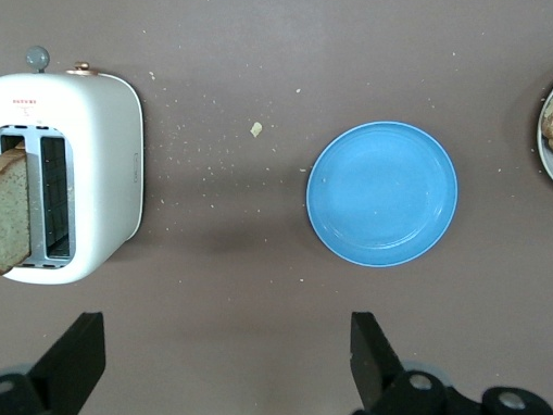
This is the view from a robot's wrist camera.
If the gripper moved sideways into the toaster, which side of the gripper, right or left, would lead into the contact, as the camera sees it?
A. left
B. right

A

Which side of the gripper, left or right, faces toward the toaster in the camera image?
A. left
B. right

A

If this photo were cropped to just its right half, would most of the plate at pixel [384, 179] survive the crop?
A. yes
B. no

A

